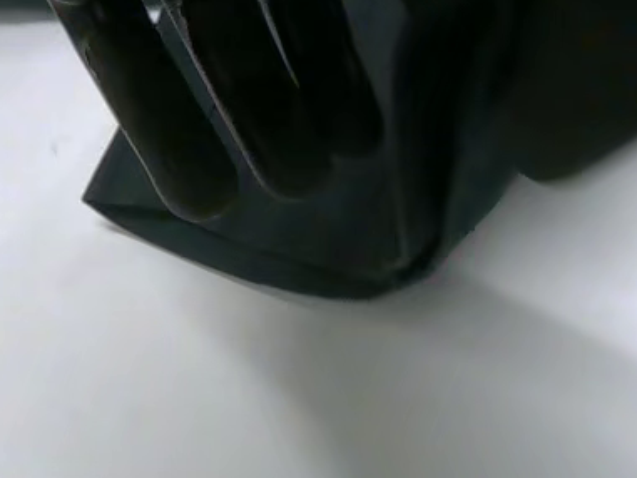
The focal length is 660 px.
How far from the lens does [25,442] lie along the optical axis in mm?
251

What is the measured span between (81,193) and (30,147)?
6.2 centimetres

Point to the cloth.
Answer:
(336, 244)

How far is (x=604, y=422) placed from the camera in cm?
17.6

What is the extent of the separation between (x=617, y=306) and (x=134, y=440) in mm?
165

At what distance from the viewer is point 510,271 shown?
0.208 metres

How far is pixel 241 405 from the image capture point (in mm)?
223

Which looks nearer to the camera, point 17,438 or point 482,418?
point 482,418

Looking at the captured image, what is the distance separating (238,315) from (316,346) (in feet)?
0.117

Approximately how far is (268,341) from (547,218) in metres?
0.104

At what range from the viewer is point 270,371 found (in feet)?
0.736

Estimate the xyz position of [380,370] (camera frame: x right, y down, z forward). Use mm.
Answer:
(20, 41, 209)

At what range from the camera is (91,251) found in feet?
0.955

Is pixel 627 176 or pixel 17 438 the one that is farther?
pixel 17 438

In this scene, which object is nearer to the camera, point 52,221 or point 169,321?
point 169,321

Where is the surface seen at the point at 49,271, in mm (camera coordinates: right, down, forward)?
(-116, 14, 295)

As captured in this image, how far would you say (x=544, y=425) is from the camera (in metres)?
0.182

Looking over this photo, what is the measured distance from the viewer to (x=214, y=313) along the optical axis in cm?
24.7
